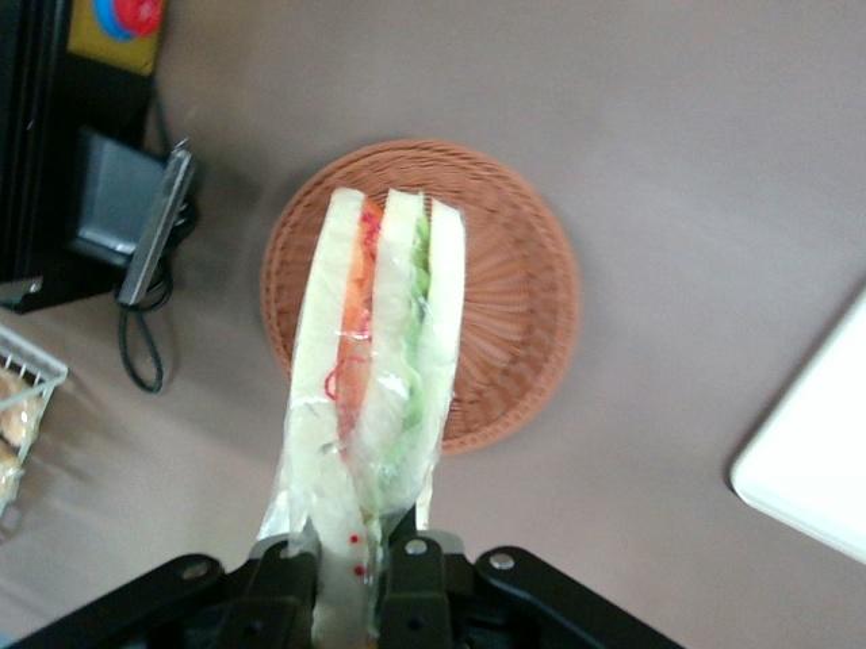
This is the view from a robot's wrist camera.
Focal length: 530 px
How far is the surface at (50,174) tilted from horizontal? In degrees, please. 82
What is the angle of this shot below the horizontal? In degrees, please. 73
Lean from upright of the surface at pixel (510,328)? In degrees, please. 83
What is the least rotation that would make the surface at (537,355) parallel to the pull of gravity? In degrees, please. 33
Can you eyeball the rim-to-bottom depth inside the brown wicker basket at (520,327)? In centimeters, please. 4.7
